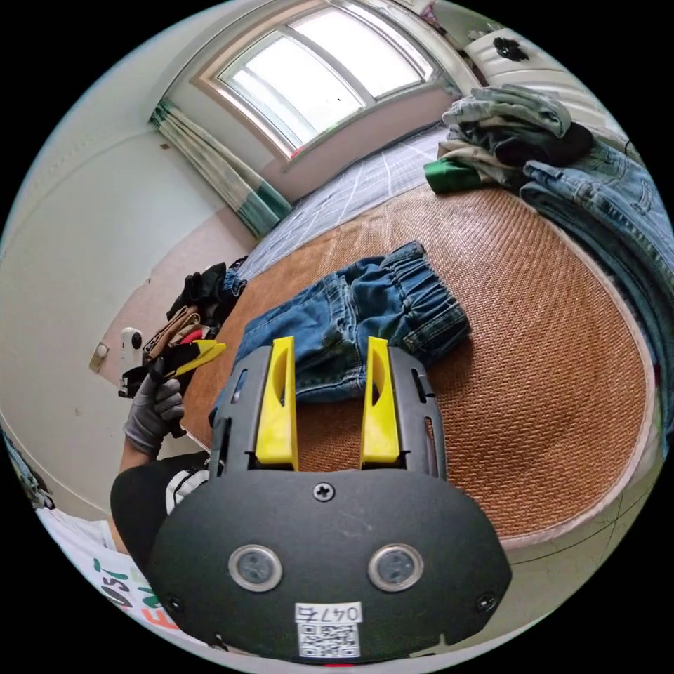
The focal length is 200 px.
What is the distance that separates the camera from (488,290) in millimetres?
191

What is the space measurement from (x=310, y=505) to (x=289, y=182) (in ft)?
8.279

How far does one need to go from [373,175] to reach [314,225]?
50.2 cm

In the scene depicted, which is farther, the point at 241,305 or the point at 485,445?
the point at 241,305

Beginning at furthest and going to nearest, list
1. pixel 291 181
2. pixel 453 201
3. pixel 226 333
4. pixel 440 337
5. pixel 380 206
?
pixel 291 181 > pixel 226 333 > pixel 380 206 > pixel 453 201 > pixel 440 337

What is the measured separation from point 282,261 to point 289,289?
30.3 centimetres

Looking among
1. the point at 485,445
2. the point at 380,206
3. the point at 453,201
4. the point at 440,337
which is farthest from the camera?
the point at 380,206

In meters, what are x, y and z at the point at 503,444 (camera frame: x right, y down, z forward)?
(0.134, 0.083, 0.113)

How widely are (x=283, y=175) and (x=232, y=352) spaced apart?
2.177 m

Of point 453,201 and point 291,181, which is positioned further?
point 291,181

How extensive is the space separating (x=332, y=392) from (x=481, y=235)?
325 mm

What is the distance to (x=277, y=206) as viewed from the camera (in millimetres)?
1811

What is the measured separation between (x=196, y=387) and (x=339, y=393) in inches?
25.94

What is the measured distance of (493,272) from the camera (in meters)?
0.196

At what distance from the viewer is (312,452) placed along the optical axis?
221mm

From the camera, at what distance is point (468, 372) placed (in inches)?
6.46

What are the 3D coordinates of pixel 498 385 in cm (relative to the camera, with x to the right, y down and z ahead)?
(14.1, 3.9, 13.9)

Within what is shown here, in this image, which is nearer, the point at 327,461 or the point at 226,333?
the point at 327,461

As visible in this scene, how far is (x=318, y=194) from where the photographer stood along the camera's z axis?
1.429 metres

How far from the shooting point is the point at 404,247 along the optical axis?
9.72 inches

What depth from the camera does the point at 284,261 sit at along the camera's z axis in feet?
2.473

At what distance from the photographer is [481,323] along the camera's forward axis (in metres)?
0.179

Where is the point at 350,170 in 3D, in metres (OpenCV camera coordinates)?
(0.104, -1.553, 1.392)
